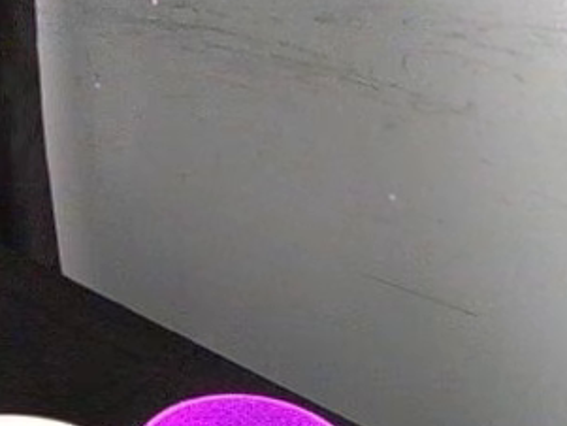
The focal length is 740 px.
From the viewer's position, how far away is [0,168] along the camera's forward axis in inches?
35.83

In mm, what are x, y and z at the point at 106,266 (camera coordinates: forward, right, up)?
(1025, -250, -76)

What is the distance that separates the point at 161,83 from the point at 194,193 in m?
0.14

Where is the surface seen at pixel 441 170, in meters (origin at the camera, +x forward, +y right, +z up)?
(0.725, 0.146, 0.038)

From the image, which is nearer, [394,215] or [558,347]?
[558,347]

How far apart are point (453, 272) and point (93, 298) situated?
1.173ft

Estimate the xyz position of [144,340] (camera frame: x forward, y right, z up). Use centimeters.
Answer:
(52.4, -10.1, -9.2)

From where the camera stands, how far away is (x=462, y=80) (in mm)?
694

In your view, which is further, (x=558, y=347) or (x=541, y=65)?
(x=558, y=347)

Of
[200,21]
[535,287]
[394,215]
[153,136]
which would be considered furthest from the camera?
[153,136]

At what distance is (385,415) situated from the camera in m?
0.83

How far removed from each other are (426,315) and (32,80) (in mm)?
528

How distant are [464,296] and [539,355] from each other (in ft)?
0.28

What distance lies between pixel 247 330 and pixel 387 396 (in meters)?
0.19

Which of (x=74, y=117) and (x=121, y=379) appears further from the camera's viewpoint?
(x=74, y=117)

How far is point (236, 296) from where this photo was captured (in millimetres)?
906

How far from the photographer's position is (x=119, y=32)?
0.90 metres

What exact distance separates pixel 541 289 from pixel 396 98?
0.22 metres

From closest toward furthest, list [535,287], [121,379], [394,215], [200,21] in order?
[121,379]
[535,287]
[394,215]
[200,21]

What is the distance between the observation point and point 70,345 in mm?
505

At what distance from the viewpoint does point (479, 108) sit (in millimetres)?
692

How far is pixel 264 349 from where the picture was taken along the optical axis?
2.968ft

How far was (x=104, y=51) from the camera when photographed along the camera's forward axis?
0.92 meters
